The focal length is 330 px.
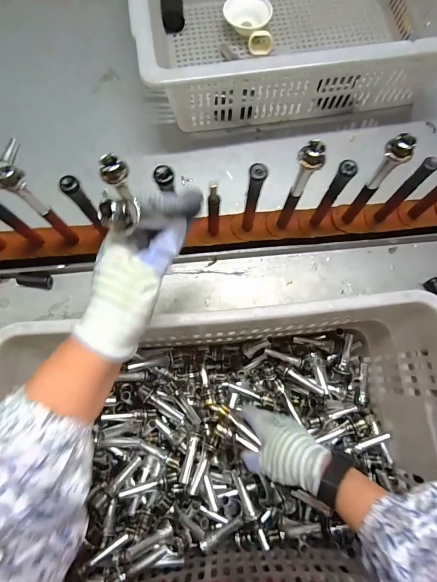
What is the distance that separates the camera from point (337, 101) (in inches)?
22.26

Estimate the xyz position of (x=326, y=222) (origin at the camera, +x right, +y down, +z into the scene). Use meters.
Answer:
(0.164, -0.104, 0.506)

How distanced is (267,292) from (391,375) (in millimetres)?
228

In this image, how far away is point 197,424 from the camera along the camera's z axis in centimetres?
52.8

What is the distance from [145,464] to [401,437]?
1.274 ft

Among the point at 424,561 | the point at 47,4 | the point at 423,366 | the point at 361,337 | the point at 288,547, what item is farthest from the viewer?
the point at 47,4

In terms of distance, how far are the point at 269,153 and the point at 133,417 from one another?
486 millimetres

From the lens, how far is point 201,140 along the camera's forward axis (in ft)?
1.909

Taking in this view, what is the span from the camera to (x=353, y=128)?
0.602 m

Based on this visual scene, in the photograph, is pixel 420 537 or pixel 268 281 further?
pixel 268 281

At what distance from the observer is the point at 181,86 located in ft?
1.532

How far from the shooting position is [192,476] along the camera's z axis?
1.617 feet

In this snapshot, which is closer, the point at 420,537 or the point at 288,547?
the point at 420,537

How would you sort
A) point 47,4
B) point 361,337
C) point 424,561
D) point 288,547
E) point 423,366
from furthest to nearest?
1. point 47,4
2. point 361,337
3. point 288,547
4. point 423,366
5. point 424,561

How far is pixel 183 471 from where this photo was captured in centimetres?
49.1

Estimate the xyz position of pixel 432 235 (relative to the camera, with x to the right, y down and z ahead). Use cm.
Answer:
(33.7, -8.7, 52.2)

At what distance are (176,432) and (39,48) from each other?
2.449 ft

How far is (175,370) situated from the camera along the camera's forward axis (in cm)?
55.2

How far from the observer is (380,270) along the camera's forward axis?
0.510m

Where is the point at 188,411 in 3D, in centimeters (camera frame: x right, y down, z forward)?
(-4.8, 19.4, 53.6)

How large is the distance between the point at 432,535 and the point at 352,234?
0.374 meters

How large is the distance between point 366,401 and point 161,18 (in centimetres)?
78.5
